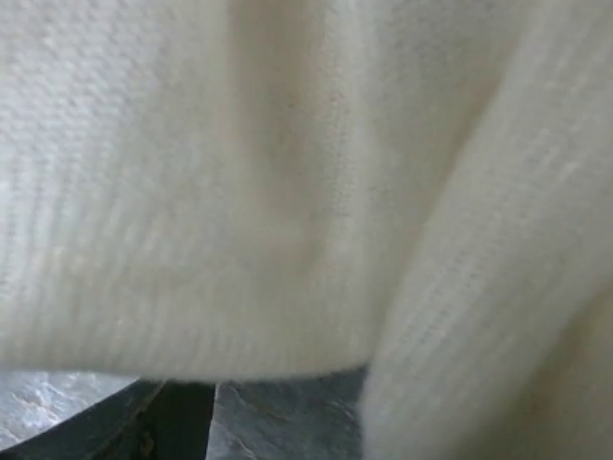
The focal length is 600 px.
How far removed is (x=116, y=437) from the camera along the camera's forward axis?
84 millimetres

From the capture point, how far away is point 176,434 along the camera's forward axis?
0.108m

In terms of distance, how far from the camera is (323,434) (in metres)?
0.151

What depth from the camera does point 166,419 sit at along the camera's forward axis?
10.1cm
